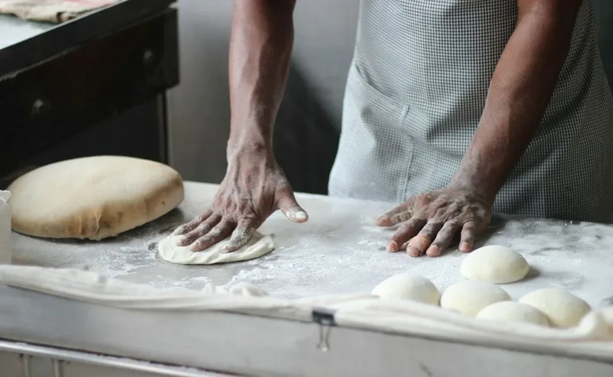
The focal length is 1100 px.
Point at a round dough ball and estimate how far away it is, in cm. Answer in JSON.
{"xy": [93, 197], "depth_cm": 191.6}
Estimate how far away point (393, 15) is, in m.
2.110
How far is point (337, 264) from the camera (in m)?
1.801
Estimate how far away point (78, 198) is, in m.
1.919
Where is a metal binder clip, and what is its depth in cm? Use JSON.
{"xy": [324, 327], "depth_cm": 148.1}
